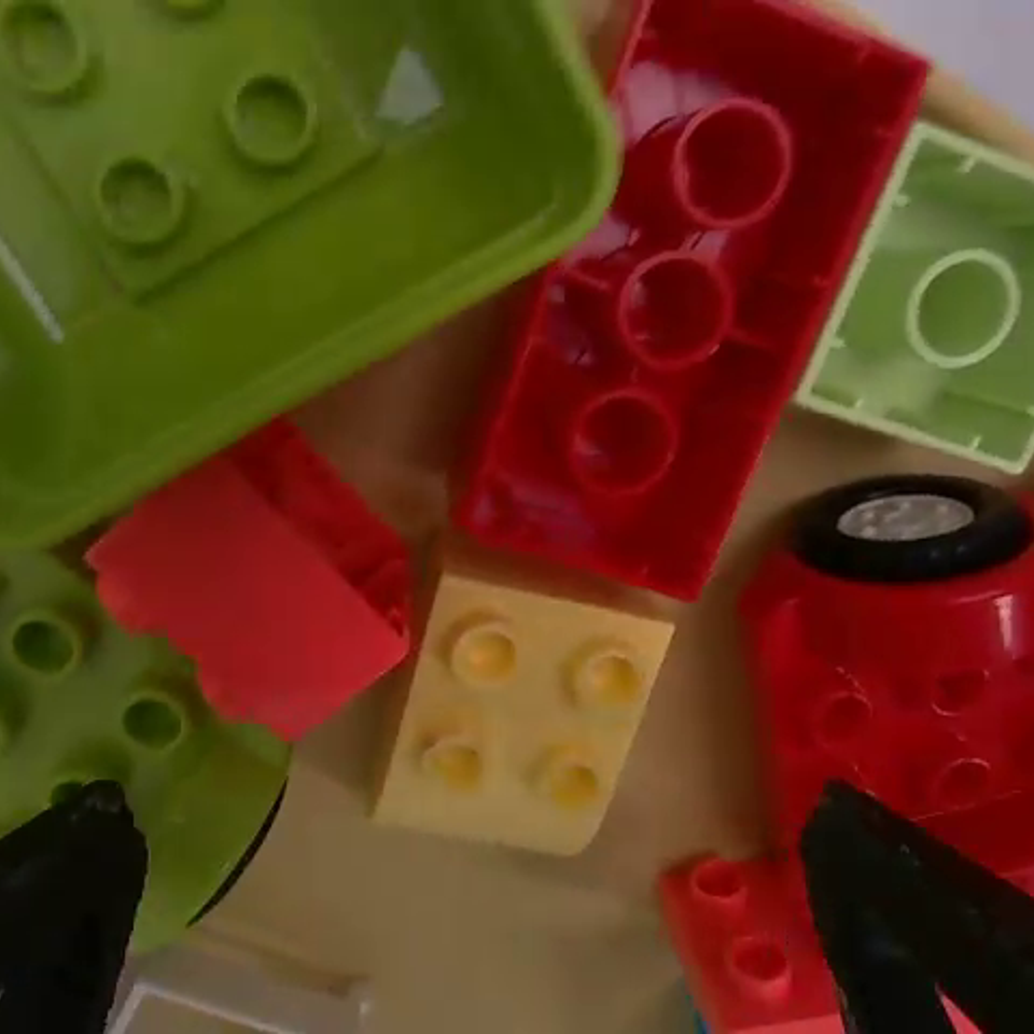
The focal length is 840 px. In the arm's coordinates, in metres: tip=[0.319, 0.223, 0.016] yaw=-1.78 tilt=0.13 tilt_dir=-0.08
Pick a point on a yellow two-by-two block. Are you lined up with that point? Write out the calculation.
Yellow two-by-two block: at (522, 716)
Going straight down, the gripper lands at: (468, 718)
Gap right in the image ≈ 0.007 m
Gap up in the image ≈ -0.001 m
Image right, in the arm's axes = (cos(yaw), sin(yaw)) = (cos(-1.78), sin(-1.78)) = (-0.208, -0.978)
Image up, in the arm's axes = (-sin(yaw), cos(yaw)) = (0.978, -0.208)
Move = gap right × image right + gap up × image up = 0.007 × (-0.208, -0.978) + (-0.001) × (0.978, -0.208) = (-0.002, -0.007) m
Goal = tip + move = (0.319, 0.223) + (-0.002, -0.007) = (0.317, 0.216) m
Distance to move = √((-0.002)² + (-0.007)²) = 0.007 m
Lined up (within 0.02 m)? 0.007 < 0.02, so yes
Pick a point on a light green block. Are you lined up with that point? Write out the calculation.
Light green block: at (961, 302)
Going straight down, the gripper lands at: (468, 718)
Gap right in the image ≈ 0.059 m
Gap up in the image ≈ 0.056 m
Image right, in the arm's axes = (cos(yaw), sin(yaw)) = (cos(-1.78), sin(-1.78)) = (-0.208, -0.978)
Image up, in the arm's axes = (-sin(yaw), cos(yaw)) = (0.978, -0.208)
Move = gap right × image right + gap up × image up = 0.059 × (-0.208, -0.978) + 0.056 × (0.978, -0.208) = (0.042, -0.069) m
Goal = tip + move = (0.319, 0.223) + (0.042, -0.069) = (0.361, 0.154) m
Distance to move = √(0.042² + (-0.069)²) = 0.081 m
Lined up (within 0.02 m)? 0.081 ≥ 0.02, so no
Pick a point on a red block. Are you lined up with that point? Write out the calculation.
Red block: at (660, 326)
Going straight down, the gripper lands at: (468, 718)
Gap right in the image ≈ 0.022 m
Gap up in the image ≈ 0.054 m
Image right, in the arm's axes = (cos(yaw), sin(yaw)) = (cos(-1.78), sin(-1.78)) = (-0.208, -0.978)
Image up, in the arm's axes = (-sin(yaw), cos(yaw)) = (0.978, -0.208)
Move = gap right × image right + gap up × image up = 0.022 × (-0.208, -0.978) + 0.054 × (0.978, -0.208) = (0.048, -0.033) m
Goal = tip + move = (0.319, 0.223) + (0.048, -0.033) = (0.367, 0.190) m
Distance to move = √(0.048² + (-0.033)²) = 0.058 m
Lined up (within 0.02 m)? 0.058 ≥ 0.02, so no
